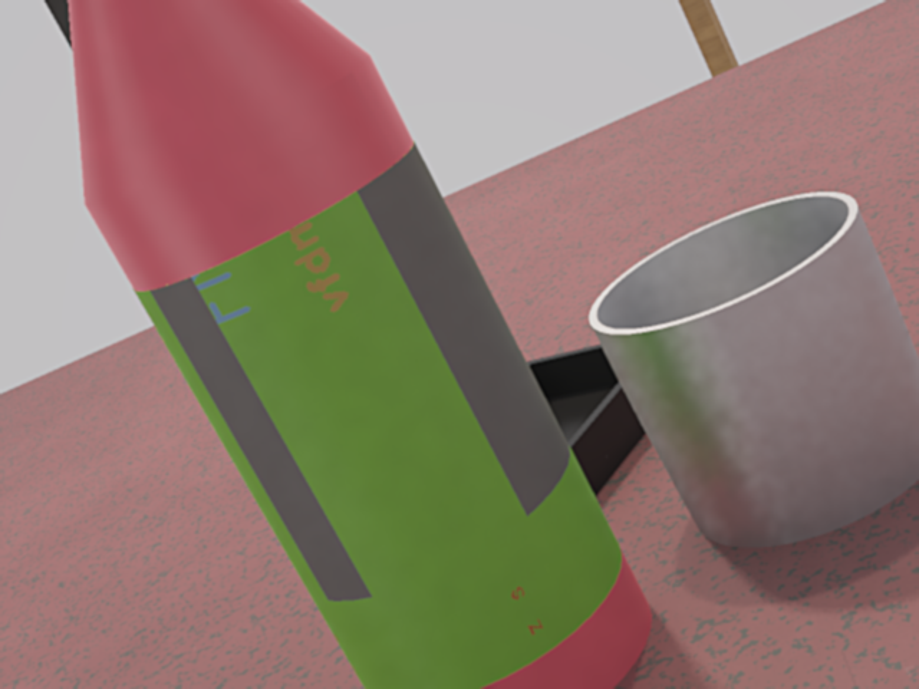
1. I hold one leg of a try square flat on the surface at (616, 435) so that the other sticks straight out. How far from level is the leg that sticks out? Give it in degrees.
about 0°
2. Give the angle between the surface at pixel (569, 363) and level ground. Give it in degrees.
about 89°
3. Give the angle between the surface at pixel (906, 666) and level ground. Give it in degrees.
about 0°
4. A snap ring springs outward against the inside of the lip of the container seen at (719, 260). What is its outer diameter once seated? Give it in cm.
about 5.8 centimetres
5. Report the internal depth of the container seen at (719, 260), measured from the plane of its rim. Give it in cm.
about 4.7 centimetres
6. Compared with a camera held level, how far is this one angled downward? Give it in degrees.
about 15°
